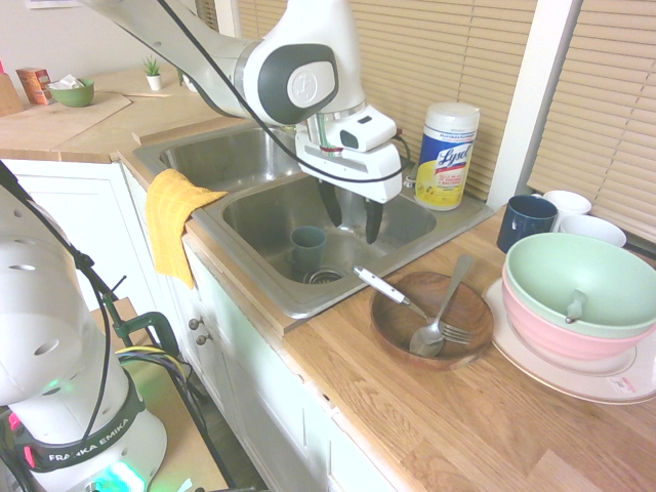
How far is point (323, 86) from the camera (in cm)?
45.9
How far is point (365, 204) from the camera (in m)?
0.598
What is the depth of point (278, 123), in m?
0.469
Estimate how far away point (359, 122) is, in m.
0.521
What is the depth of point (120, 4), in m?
0.356
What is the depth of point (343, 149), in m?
0.543
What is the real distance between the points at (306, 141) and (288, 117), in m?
0.168
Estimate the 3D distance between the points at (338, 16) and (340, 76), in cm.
6.3
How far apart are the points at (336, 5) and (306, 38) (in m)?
0.057
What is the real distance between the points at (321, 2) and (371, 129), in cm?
15.2
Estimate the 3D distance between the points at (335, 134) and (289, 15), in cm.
14.6
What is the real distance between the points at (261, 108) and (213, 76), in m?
0.089
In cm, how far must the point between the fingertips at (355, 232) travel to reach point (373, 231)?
5.7
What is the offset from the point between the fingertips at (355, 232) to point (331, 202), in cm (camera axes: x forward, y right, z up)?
-0.4, -4.0, 5.0
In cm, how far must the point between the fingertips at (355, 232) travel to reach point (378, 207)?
8.8
